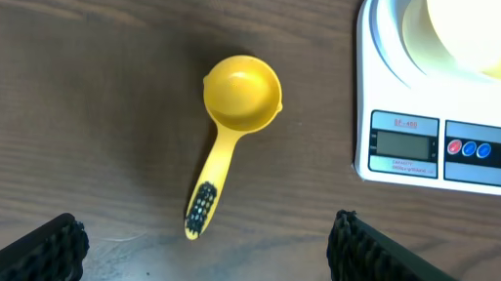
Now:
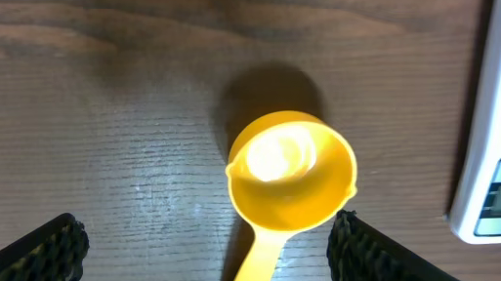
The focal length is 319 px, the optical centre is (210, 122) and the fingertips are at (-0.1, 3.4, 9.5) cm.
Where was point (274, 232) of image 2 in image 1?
[230, 129]
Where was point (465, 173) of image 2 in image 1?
[357, 126]
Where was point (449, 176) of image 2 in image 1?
[351, 134]
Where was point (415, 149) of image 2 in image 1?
[326, 113]
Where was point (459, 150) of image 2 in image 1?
[354, 116]
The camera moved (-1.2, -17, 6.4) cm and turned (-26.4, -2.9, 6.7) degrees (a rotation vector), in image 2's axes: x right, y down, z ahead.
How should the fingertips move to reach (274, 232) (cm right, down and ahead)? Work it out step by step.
Match in image 1: (230, 129)
Lens distortion: small
Corrected for the turn = (230, 129) rotated by (26.4, 2.9, -6.7) degrees = (241, -32)
Disparity in y = -32 - 232 = -264 px
Pixels from centre = -32 - 122 = -154 px
Depth = (focal length × move down - pixels from centre × move ahead) / disparity = (319 × (-17) - (-154) × 6.4) / (-264) = (-5423 - (-985.6)) / (-264) = -4437.4 / (-264) = 16.8 cm
Right of the camera = (x - centre x) × depth / focal length = (274 - 210) × 16.8 / 319 = 3.4 cm
Down from the camera = (y - centre y) × depth / focal length = (232 - 122) × 16.8 / 319 = 5.8 cm
From the fingertips = (right, down, depth) - fingertips = (3.4, 5.8, 16.8) - (-0.1, 3.4, 9.5) = (3.5, 2.4, 7.3) cm
If I closed now, would that point be between the fingertips? no
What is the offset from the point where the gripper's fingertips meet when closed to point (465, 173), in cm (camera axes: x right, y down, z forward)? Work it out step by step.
Match in image 1: (357, 126)
Lens distortion: small
Corrected for the turn = (357, 126) rotated by (26.4, 2.9, -6.7) degrees = (387, -56)
Disparity in y = -56 - 173 = -229 px
Pixels from centre = -56 - 122 = -178 px
Depth = (focal length × move down - pixels from centre × move ahead) / disparity = (319 × (-17) - (-178) × 6.4) / (-229) = (-5423 - (-1139.2)) / (-229) = -4283.8 / (-229) = 18.7 cm
Right of the camera ≈ 15.2 cm
Down from the camera ≈ 3.1 cm
From the fingertips = (right, down, depth) - fingertips = (15.2, 3.1, 18.7) - (-0.1, 3.4, 9.5) = (15.3, -0.3, 9.2) cm
If I closed now, would that point be between the fingertips? no
